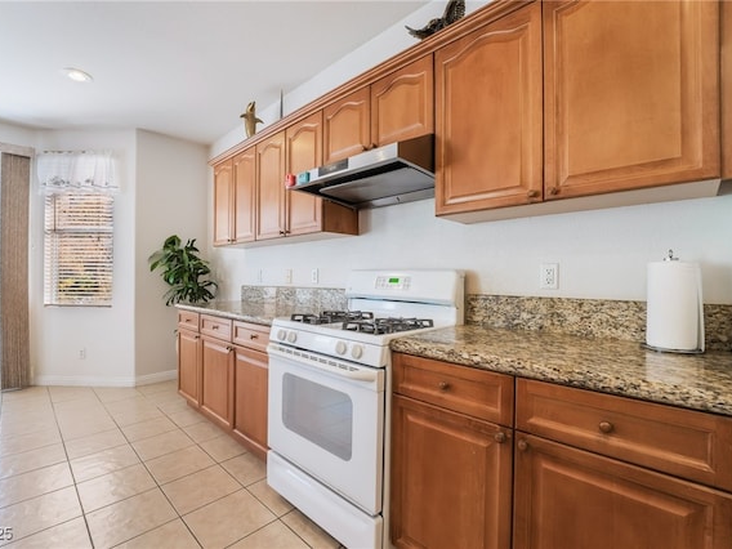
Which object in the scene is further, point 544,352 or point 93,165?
point 93,165

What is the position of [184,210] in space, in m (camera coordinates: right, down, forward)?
(-2.10, -0.74, 3.97)

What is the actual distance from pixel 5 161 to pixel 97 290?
148 centimetres

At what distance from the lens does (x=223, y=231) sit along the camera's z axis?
310 cm

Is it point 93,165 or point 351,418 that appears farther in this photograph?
point 93,165

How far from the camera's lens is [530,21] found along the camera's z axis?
1.35 m

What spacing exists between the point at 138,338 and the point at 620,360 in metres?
4.08

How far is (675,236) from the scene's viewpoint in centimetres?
134

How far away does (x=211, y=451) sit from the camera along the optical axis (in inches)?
89.9

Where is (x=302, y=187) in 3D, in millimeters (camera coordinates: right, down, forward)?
(-365, -493, 1976)

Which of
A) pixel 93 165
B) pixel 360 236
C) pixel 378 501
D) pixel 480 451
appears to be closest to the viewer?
pixel 480 451

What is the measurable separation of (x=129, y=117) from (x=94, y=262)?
1.51m

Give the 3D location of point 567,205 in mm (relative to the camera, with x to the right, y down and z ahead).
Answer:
(807, -277, 1446)

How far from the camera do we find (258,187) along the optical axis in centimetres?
267

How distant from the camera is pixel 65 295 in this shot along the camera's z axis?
351cm

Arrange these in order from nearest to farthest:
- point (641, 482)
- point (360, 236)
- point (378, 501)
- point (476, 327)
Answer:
point (641, 482), point (378, 501), point (476, 327), point (360, 236)

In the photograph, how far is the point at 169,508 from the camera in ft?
5.60

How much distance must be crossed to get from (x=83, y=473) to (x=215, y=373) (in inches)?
34.8

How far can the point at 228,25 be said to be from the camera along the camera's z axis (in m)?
2.09

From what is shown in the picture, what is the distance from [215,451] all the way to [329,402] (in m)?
1.25

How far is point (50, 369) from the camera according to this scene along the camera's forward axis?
3552mm

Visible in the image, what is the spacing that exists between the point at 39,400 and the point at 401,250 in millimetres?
3627

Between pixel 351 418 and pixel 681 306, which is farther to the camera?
pixel 351 418
